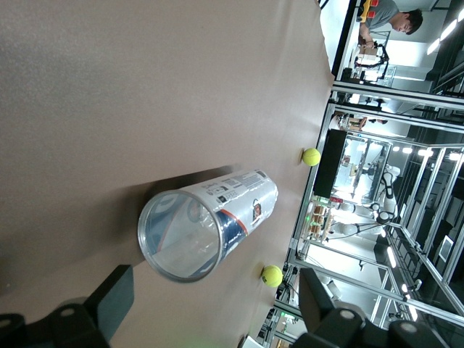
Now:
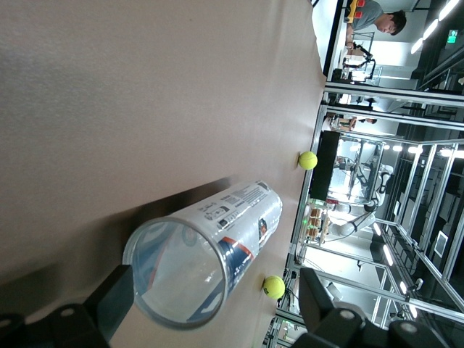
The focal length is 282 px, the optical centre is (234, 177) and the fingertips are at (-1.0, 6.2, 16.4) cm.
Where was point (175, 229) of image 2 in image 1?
[182, 204]
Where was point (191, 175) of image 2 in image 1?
[197, 160]
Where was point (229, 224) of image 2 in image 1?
[228, 202]
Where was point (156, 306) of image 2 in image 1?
[162, 263]
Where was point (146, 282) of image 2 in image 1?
[155, 245]
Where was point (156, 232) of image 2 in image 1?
[166, 205]
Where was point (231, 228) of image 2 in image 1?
[229, 204]
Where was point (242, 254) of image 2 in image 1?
[238, 227]
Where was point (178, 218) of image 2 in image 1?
[185, 191]
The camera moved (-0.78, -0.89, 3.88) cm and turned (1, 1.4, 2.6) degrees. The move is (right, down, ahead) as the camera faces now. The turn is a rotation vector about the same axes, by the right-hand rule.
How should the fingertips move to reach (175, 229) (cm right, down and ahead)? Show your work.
Match in image 1: (182, 204)
Lens distortion: small
With the camera's turn undone = (182, 204) rotated by (-1, -1.4, -2.6) degrees = (176, 212)
Shift in y = 212 - 229 = -17 px
Pixels from centre = 212 - 177 = 35 px
Depth = (focal length * move down - pixels from centre * move ahead) / shift = (282 * (-0.89) - 35 * 3.88) / (-17) = (-250.98 - 135.8) / (-17) = -386.78 / (-17) = 22.8 cm
Right of the camera = (x - centre x) * depth / focal length = (175 - 234) * 22.8 / 282 = -4.8 cm
Down from the camera = (y - centre y) * depth / focal length = (229 - 177) * 22.8 / 282 = 4.2 cm
From the fingertips = (right, down, depth) - fingertips = (-4.8, 4.2, 22.8) - (-1.0, 6.2, 16.4) = (-3.8, -2.0, 6.4) cm
Would closing now pinch that exact spot? no
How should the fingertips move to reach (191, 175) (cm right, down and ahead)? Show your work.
Match in image 1: (197, 160)
Lens distortion: small
With the camera's turn undone = (197, 160) rotated by (-1, -1.4, -2.6) degrees = (189, 167)
Shift in y = 167 - 175 = -8 px, too small to triangulate
Estimated depth ≈ 25.9 cm
Right of the camera = (x - centre x) * depth / focal length = (191 - 234) * 25.9 / 282 = -3.9 cm
Down from the camera = (y - centre y) * depth / focal length = (175 - 177) * 25.9 / 282 = -0.2 cm
From the fingertips = (right, down, depth) - fingertips = (-3.9, -0.2, 25.9) - (-1.0, 6.2, 16.4) = (-2.9, -6.4, 9.5) cm
Would closing now pinch that exact spot? no
